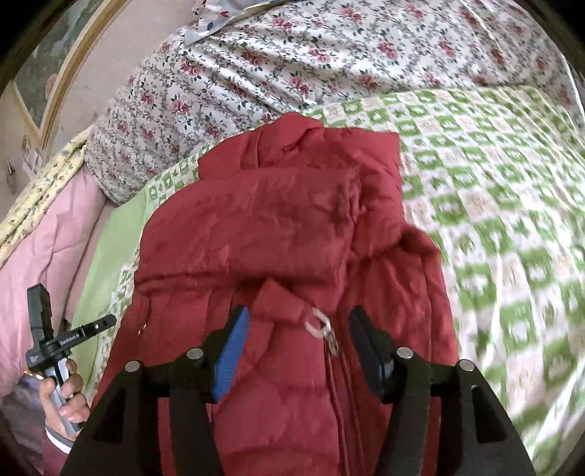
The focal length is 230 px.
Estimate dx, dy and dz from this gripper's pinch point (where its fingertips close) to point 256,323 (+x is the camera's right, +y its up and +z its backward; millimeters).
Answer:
(-40, -34, -81)

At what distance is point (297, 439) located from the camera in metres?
0.127

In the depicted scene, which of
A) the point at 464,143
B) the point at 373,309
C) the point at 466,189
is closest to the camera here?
the point at 373,309

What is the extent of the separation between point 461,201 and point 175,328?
387 millimetres

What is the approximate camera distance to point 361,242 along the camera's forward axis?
0.200m

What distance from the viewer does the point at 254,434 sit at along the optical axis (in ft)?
0.444

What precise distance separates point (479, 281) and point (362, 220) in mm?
130

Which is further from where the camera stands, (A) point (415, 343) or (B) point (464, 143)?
(B) point (464, 143)

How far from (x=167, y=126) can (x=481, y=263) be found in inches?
26.42

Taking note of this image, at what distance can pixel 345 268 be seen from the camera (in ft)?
0.655

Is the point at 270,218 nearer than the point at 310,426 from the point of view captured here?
No

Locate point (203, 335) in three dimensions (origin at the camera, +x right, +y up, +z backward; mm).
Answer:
(-111, -100, -239)

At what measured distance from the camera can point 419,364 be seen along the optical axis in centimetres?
6.5

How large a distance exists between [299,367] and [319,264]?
90 millimetres

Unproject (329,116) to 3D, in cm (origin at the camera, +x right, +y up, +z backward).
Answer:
(6.7, 27.1, -39.4)

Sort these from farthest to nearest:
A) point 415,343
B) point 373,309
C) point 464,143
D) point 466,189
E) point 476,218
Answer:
point 464,143
point 466,189
point 476,218
point 373,309
point 415,343

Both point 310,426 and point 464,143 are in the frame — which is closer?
point 310,426

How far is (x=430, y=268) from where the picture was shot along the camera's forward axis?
160mm

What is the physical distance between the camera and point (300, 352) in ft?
0.570

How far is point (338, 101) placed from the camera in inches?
15.91

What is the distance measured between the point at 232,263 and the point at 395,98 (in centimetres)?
42.9

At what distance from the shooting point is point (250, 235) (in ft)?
0.761

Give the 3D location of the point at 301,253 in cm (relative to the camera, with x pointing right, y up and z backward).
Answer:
(0.5, -0.3, -20.6)

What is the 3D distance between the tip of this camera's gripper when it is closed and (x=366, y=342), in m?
0.053

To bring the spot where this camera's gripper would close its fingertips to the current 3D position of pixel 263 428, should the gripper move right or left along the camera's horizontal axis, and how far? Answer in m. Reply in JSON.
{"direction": "left", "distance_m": 0.027}

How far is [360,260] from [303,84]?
0.408 metres

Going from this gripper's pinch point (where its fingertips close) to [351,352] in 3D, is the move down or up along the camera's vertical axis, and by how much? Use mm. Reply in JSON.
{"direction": "down", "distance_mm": 41}
